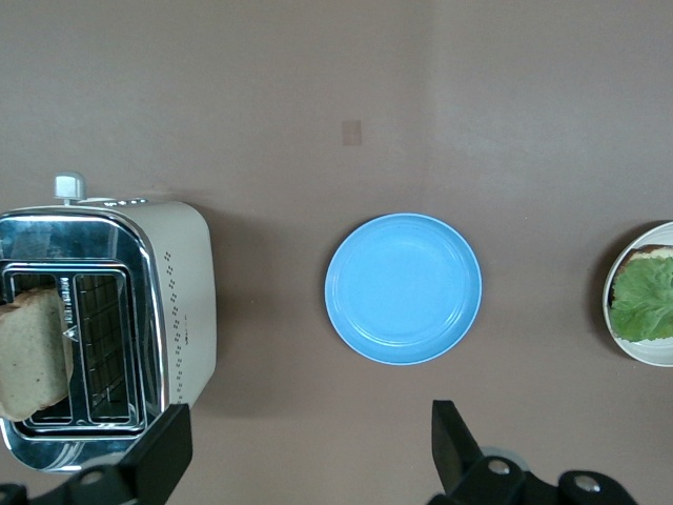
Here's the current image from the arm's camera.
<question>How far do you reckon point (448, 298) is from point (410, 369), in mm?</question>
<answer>114</answer>
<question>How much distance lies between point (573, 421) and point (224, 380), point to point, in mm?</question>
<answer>498</answer>
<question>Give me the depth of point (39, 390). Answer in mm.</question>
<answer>346</answer>
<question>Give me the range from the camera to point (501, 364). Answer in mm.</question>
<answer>561</answer>
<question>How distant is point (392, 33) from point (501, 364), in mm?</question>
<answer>451</answer>
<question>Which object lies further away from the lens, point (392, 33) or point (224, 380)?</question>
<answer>point (224, 380)</answer>
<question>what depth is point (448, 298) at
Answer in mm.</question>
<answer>532</answer>
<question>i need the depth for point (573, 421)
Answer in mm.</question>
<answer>579</answer>
